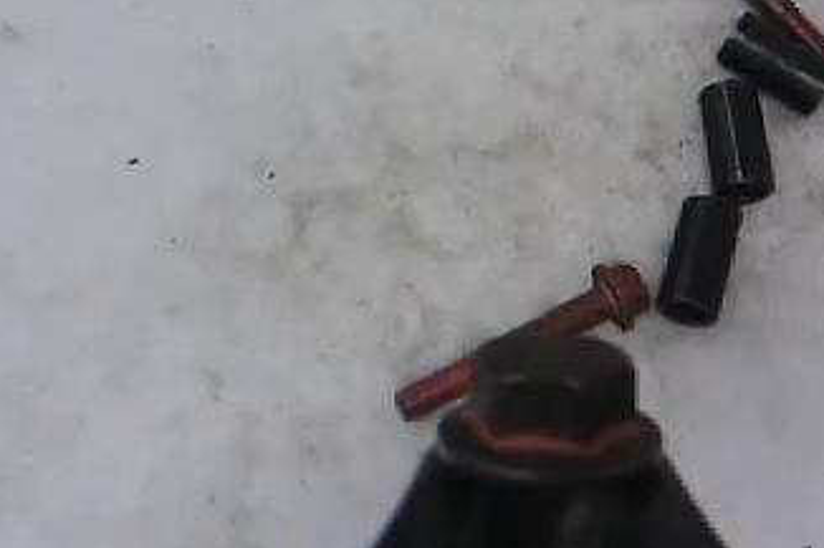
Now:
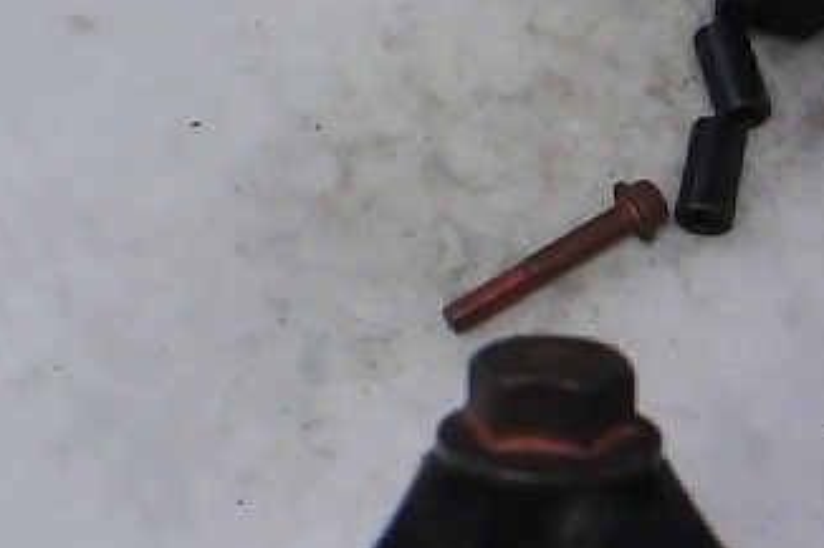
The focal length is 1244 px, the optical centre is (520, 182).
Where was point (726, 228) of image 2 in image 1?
[711, 319]
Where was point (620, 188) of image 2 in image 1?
[599, 271]
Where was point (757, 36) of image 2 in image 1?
[766, 99]
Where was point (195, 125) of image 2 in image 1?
[133, 162]
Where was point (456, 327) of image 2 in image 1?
[408, 414]
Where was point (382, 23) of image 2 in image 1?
[351, 53]
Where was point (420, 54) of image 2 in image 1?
[391, 92]
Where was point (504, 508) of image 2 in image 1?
on the gripper
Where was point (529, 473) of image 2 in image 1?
on the gripper
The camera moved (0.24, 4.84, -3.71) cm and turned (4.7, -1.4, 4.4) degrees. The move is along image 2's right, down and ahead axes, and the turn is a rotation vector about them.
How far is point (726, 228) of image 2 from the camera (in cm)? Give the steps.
In image 1: (711, 319)
Lens distortion: small
Without the rotation = (711, 319) rotated by (-4.7, 1.4, -4.4) degrees = (759, 408)
Parallax in y = 408 − 228 = 180 px
Pixels from centre = 408 − 182 = 226 px
Depth = (focal length × move down − pixels from centre × move ahead) ÷ parallax = (1244 × 4.84 − 226 × (-3.71)) ÷ 180 = (6020.96 − (-838.46)) ÷ 180 = 6859.42 ÷ 180 = 38.1 cm
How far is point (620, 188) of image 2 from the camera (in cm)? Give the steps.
In image 1: (599, 271)
Lens distortion: small
Without the rotation = (599, 271) rotated by (-4.7, 1.4, -4.4) degrees = (641, 367)
Parallax in y = 367 − 188 = 179 px
Pixels from centre = 367 − 182 = 185 px
Depth = (focal length × move down − pixels from centre × move ahead) ÷ parallax = (1244 × 4.84 − 185 × (-3.71)) ÷ 179 = (6020.96 − (-686.35)) ÷ 179 = 6707.31 ÷ 179 = 37.5 cm
